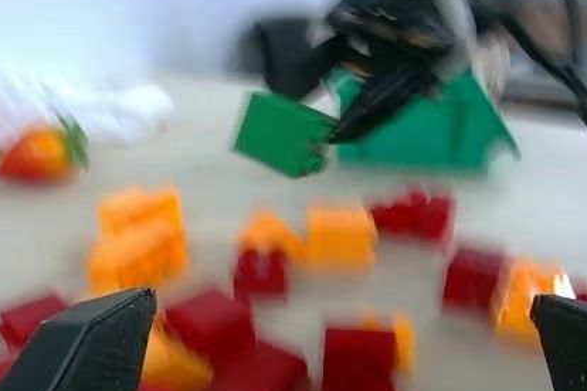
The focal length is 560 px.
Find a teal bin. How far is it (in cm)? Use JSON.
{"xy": [448, 126], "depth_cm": 54.3}
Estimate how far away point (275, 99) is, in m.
0.330
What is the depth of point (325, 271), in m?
0.360
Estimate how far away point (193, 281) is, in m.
0.348
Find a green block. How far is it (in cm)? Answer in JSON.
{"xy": [282, 132], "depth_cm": 33.6}
